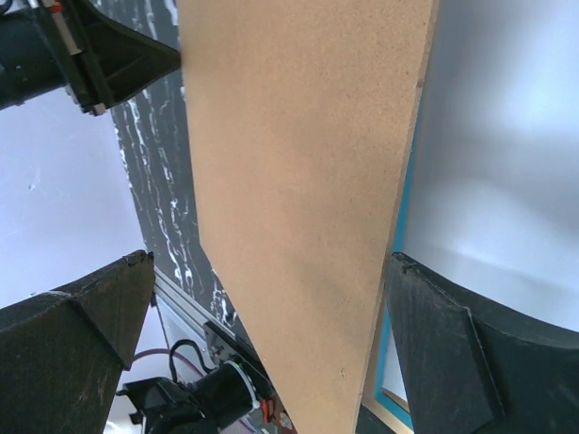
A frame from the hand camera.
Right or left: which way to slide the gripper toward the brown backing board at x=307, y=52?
right

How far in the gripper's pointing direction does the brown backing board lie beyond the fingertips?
about 8.4 centimetres

